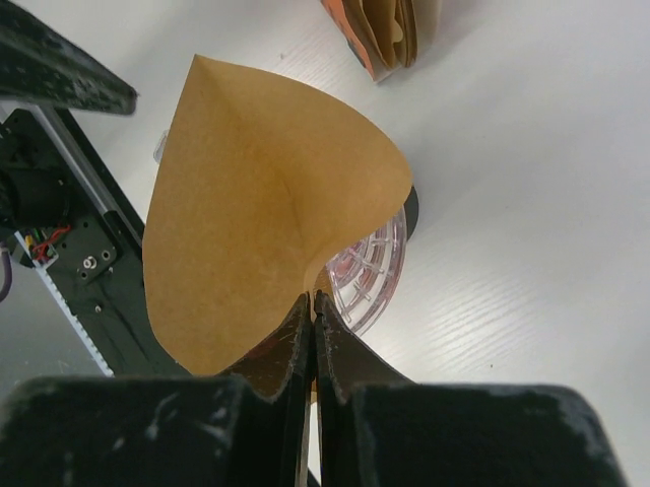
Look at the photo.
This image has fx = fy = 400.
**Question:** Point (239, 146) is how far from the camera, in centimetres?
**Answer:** 14.1

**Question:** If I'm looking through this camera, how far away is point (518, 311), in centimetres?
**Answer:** 33.1

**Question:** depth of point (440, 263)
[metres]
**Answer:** 0.343

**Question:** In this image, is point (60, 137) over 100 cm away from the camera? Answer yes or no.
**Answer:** No.

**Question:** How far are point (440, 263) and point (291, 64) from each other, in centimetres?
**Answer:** 21.8

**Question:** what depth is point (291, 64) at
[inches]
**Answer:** 13.8

